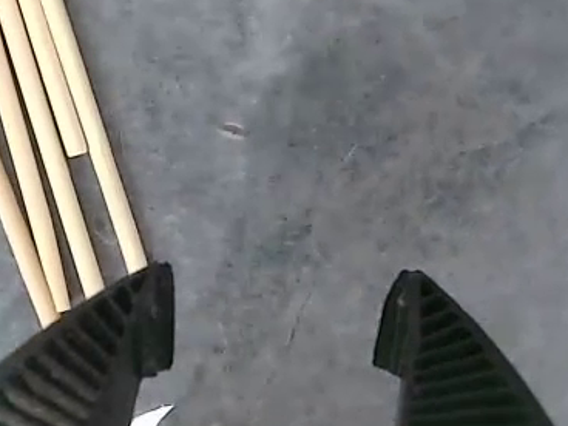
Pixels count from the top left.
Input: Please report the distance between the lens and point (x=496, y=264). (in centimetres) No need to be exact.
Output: 20
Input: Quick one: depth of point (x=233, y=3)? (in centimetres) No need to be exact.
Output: 19
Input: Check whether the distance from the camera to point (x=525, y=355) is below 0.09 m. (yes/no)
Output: No
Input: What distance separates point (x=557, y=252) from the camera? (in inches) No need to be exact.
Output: 8
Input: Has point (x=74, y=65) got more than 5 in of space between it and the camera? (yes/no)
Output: Yes
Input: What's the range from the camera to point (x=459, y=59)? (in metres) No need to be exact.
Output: 0.19
